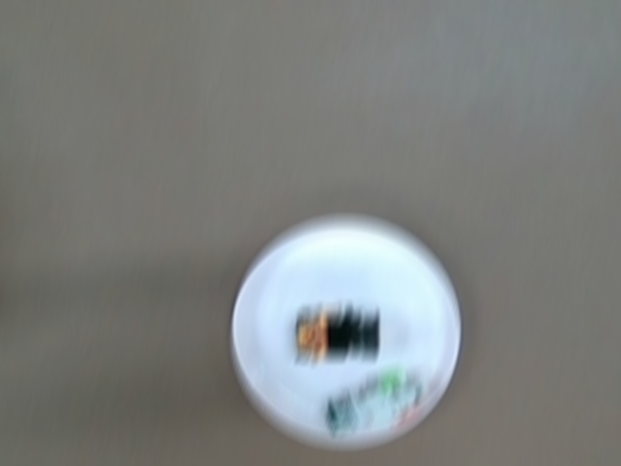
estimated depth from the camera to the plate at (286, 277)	60 cm
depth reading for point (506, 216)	58 cm
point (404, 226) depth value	59 cm
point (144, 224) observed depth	61 cm
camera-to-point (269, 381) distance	61 cm
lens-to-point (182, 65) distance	59 cm
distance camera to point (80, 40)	60 cm
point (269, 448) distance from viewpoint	62 cm
